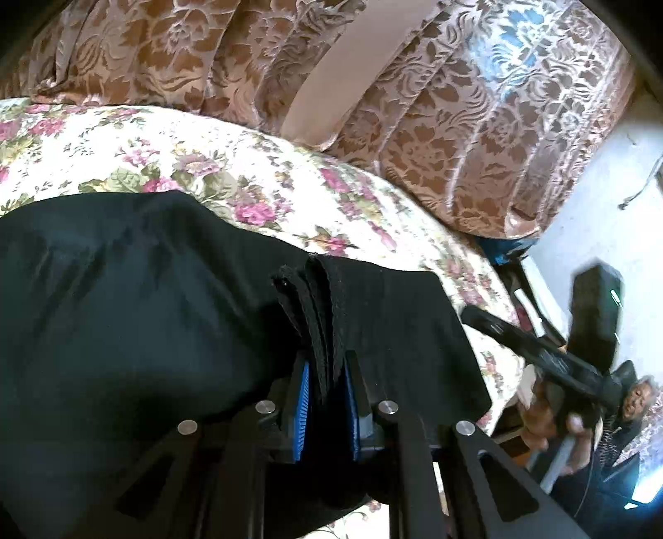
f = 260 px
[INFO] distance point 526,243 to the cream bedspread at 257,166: 1169 millimetres
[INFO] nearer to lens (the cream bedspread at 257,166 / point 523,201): the cream bedspread at 257,166
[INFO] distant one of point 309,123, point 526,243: point 526,243
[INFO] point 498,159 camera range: 467 millimetres
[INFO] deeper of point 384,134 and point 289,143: point 384,134
